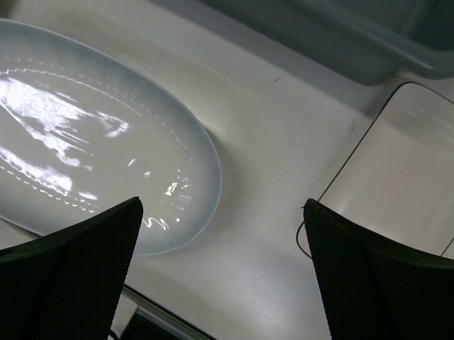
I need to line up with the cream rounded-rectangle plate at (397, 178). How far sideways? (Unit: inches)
right by 8.5 inches
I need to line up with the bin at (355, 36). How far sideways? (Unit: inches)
right by 4.1 inches
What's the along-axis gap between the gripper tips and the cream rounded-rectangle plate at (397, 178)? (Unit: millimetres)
139 millimetres
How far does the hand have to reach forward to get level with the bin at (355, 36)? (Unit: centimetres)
14.4 centimetres
